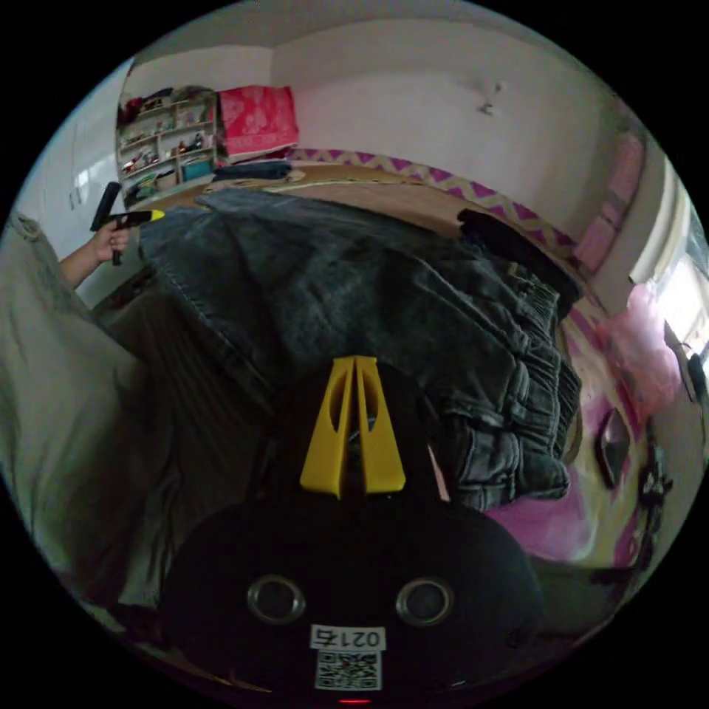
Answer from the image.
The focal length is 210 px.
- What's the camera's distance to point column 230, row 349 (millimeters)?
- 233 millimeters.
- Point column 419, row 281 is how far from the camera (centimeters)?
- 28.6 centimeters.
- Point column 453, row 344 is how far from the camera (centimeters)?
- 24.7 centimeters.
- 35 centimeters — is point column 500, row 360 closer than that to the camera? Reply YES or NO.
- YES.
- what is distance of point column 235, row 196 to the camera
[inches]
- 23.3 inches.
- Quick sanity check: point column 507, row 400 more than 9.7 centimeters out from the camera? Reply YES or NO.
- YES.
